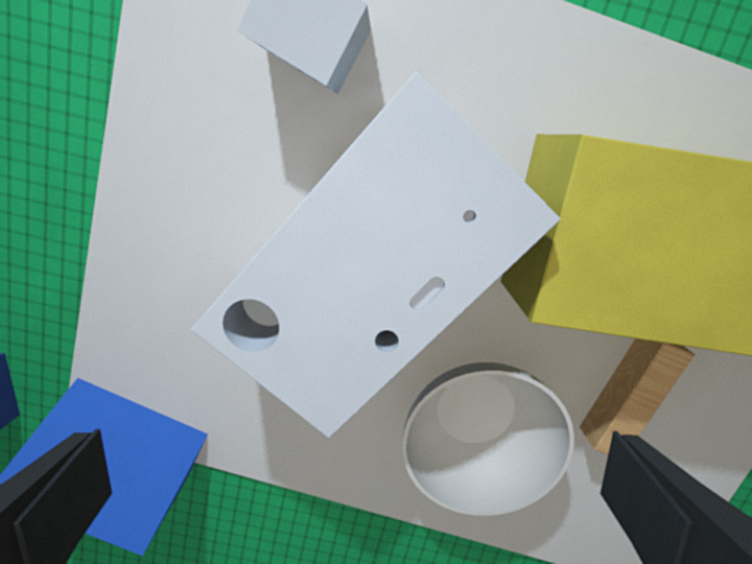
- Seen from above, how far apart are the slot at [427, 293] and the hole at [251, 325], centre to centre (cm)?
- 7.1 cm.
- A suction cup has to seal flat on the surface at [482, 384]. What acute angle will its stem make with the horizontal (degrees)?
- 90°.
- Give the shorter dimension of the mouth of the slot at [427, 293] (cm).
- 0.7 cm.
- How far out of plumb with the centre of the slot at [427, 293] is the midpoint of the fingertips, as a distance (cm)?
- 2.0 cm.
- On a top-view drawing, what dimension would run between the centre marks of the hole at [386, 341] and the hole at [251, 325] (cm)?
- 5.5 cm.
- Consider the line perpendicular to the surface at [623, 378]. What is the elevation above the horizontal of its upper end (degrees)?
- 0°.
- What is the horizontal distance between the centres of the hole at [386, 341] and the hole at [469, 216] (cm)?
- 5.9 cm.
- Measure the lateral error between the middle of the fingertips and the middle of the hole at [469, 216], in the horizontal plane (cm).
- 4.5 cm.
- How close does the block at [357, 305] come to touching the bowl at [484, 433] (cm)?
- 3.3 cm.
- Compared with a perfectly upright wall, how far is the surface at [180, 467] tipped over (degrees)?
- 34°.
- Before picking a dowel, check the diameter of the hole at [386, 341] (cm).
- 1.0 cm.
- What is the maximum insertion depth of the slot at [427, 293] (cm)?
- 0.3 cm.
